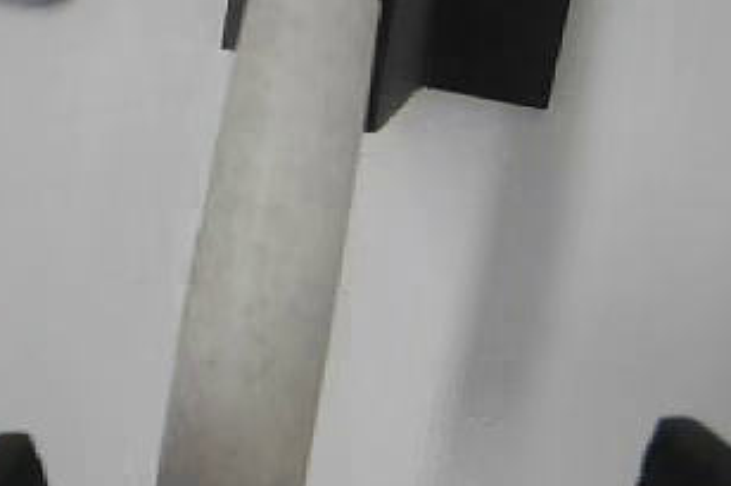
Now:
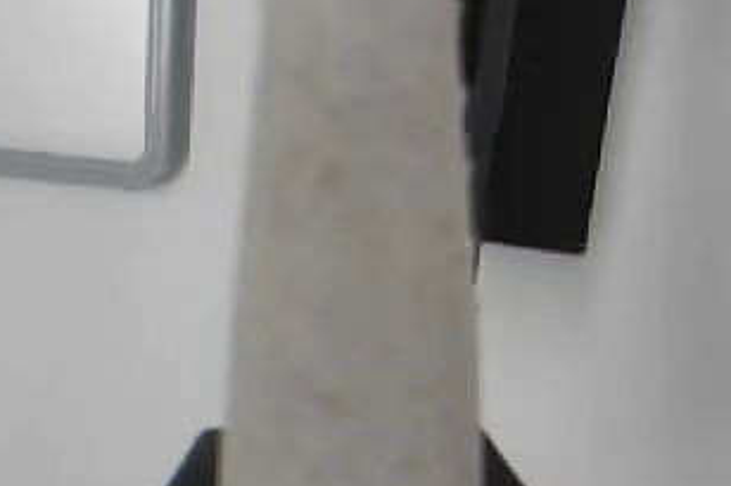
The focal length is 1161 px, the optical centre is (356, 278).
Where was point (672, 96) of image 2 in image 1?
out of view
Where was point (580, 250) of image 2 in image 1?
[541, 106]
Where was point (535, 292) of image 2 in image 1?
[486, 156]
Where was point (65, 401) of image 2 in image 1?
out of view
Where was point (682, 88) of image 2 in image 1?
out of view
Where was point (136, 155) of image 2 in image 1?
out of view
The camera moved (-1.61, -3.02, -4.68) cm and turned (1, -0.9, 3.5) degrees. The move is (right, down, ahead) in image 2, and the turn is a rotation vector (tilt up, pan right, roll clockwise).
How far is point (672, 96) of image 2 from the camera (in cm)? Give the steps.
In image 1: out of view, so can't triangulate
Depth ≈ 30.6 cm
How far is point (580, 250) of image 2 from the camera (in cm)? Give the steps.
In image 1: (541, 106)
Lens distortion: small
Without the rotation = (541, 106) rotated by (-1, 0.9, -3.5) degrees = (549, 115)
Disparity in y = 115 − 250 = -135 px
Pixels from centre = 115 − 278 = -163 px
Depth = (focal length × move down − pixels from centre × move ahead) ÷ disparity = (1161 × (-3.02) − (-163) × (-4.68)) ÷ (-135) = (-3506.22 − 762.84) ÷ (-135) = -4269.06 ÷ (-135) = 31.6 cm
